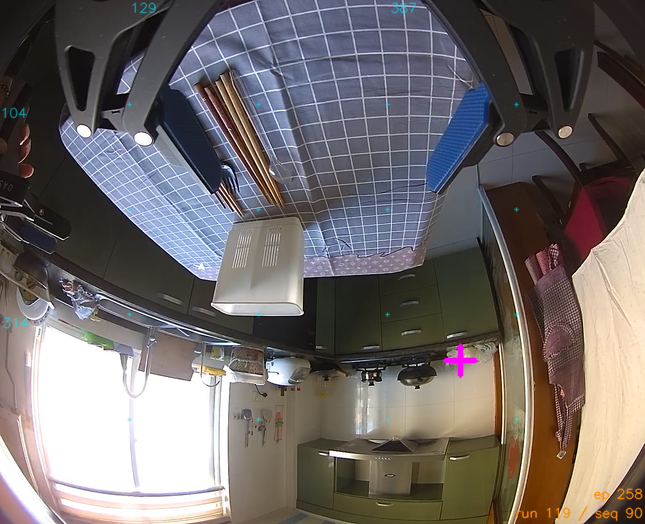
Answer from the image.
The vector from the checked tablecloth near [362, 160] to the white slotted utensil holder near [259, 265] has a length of 0.2 meters.
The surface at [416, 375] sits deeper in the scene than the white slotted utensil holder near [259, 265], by 1.2 meters.
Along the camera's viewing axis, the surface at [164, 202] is 0.4 meters out.
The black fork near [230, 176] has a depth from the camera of 0.3 meters.
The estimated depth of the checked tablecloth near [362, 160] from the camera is 0.3 meters.
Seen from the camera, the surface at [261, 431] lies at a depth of 1.6 meters.
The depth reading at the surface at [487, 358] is 1.5 meters.
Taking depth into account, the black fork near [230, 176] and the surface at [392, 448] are 2.1 meters apart.
